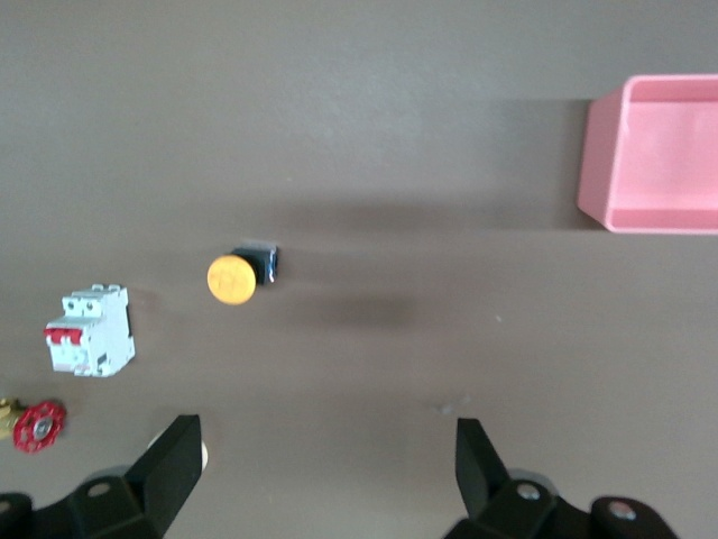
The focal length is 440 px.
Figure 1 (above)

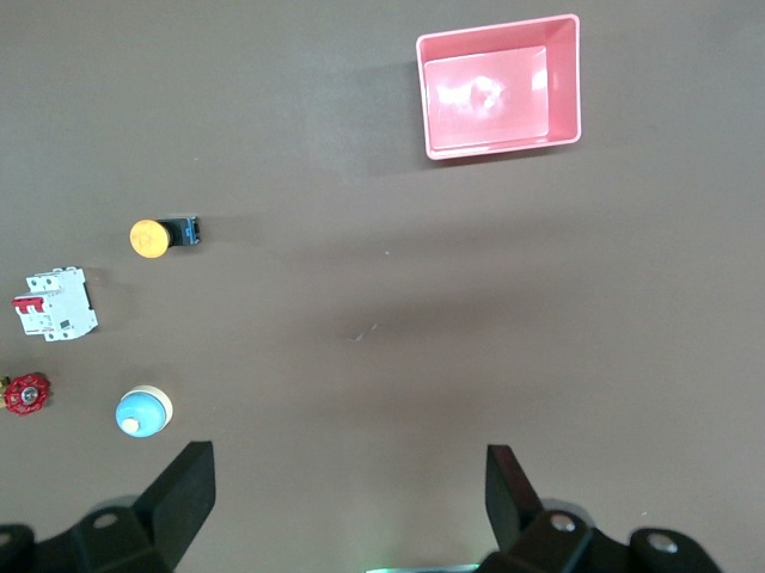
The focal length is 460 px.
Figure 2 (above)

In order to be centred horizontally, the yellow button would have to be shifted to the right.
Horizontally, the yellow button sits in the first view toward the left.
